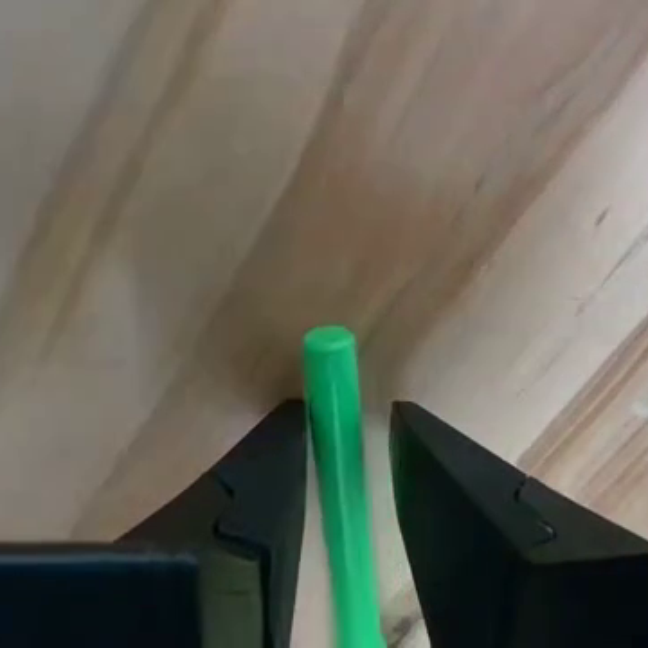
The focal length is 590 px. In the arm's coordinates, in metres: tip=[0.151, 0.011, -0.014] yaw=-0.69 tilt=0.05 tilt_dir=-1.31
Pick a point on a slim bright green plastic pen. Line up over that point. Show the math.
Slim bright green plastic pen: pixel (330, 342)
Where the gripper would land: (358, 430)
Error right in the picture ~ -0.005 m
Error up in the picture ~ 0.019 m
Picture right, in the arm's axes = (cos(yaw), sin(yaw)) = (cos(-0.69), sin(-0.69)) = (0.771, -0.637)
Picture up, in the arm's axes = (-sin(yaw), cos(yaw)) = (0.637, 0.771)
Move = error right * picture right + error up * picture up = -0.005 * (0.771, -0.637) + 0.019 * (0.637, 0.771) = (0.008, 0.018) m
Target = tip + move = (0.151, 0.011) + (0.008, 0.018) = (0.159, 0.029) m
Distance to move = sqrt(0.008**2 + 0.018**2) = 0.01970 m
Lined up already (within 0.02 m)? 0.01970 < 0.02, so yes
